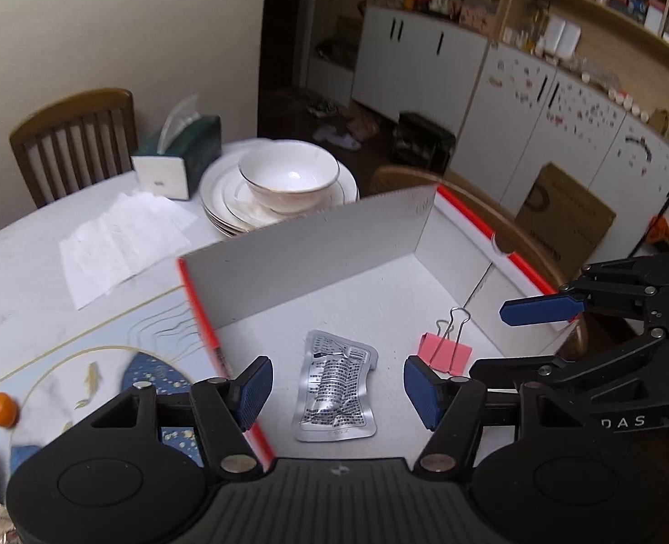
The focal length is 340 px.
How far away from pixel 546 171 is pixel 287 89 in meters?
2.36

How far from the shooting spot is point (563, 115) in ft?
4.16

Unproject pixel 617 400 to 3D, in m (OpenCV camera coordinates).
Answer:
(0.116, 0.052, 0.096)

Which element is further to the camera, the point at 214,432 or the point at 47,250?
the point at 47,250

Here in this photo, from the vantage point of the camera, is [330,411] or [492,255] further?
[492,255]

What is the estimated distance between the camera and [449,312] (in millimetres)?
377

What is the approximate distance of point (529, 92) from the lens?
4.477ft

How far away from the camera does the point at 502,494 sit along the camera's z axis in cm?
4.5

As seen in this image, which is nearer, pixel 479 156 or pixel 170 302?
pixel 170 302

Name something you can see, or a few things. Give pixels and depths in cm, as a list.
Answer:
- box (296, 261): 32.0 cm

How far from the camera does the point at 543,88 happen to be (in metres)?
1.29

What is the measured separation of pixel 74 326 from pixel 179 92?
1009 millimetres

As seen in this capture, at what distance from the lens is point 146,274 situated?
0.36 meters

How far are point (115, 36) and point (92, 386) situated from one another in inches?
41.10

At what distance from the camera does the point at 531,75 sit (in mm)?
1307

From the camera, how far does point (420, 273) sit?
16.25 inches

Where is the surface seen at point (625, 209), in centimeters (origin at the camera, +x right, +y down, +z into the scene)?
(139.3, -31.4, 116.6)

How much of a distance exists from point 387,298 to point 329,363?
11.5cm
